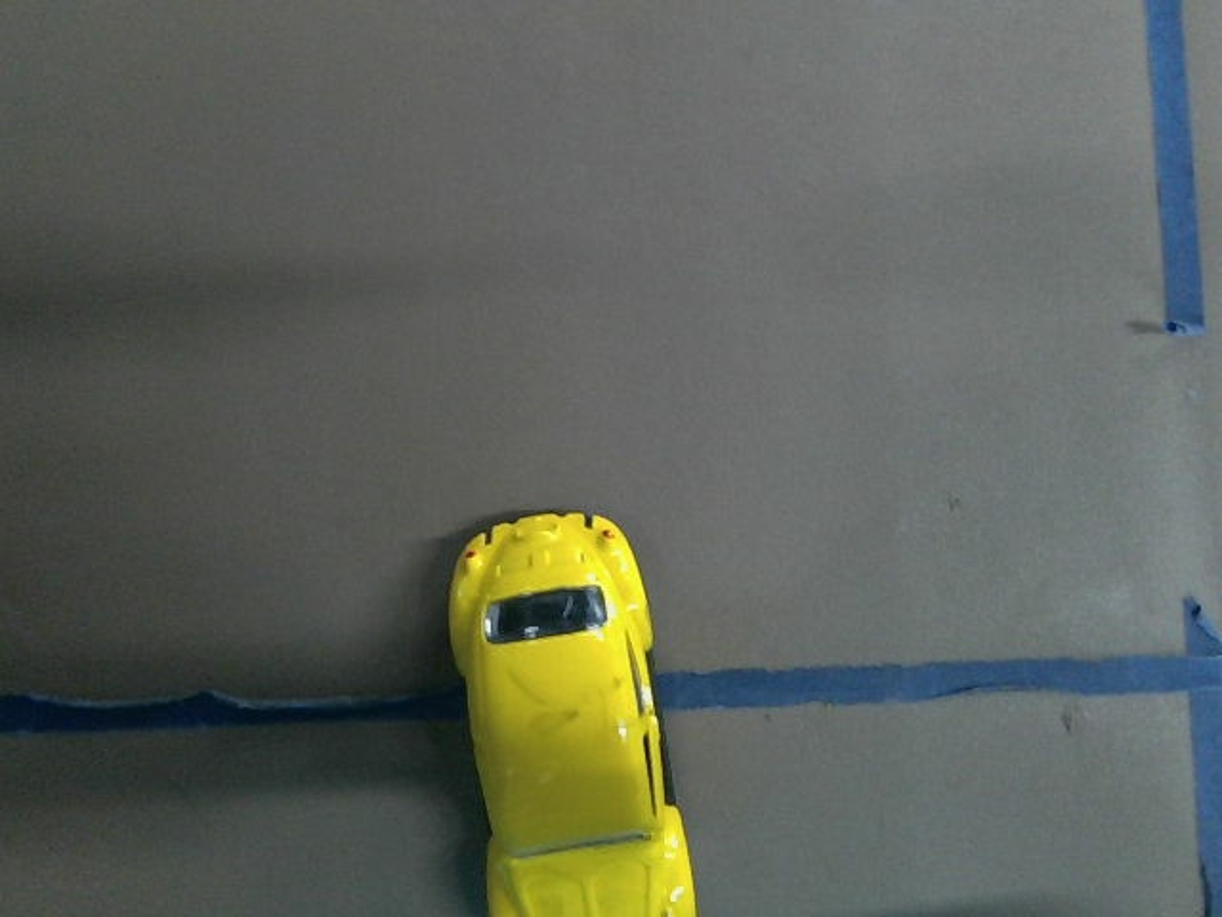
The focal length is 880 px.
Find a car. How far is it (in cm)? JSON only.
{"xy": [548, 610], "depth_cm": 19.2}
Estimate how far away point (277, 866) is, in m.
0.221
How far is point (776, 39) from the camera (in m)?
0.231
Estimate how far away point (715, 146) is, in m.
0.230
